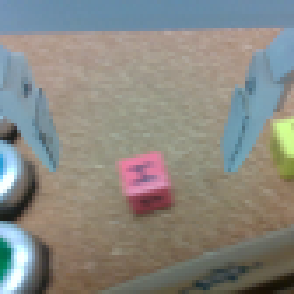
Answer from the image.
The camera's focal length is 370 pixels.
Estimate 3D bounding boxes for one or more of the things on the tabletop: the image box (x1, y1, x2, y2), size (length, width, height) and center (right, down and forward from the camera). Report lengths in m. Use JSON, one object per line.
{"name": "pink letter cube", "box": [119, 150, 172, 214], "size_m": [0.038, 0.037, 0.035], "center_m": [0.000, 0.031, 0.311]}

